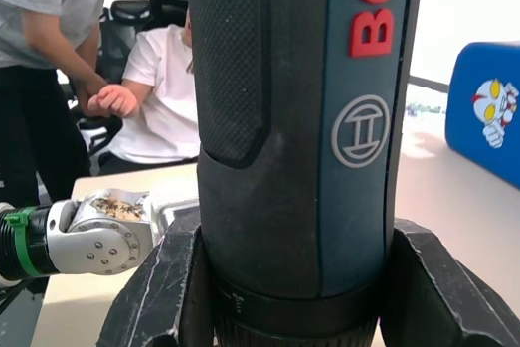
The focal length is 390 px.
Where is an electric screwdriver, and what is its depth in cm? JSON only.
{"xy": [304, 26], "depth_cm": 5.4}
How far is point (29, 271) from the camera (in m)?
0.27
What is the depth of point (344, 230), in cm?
6.4
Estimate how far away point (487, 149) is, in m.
0.61
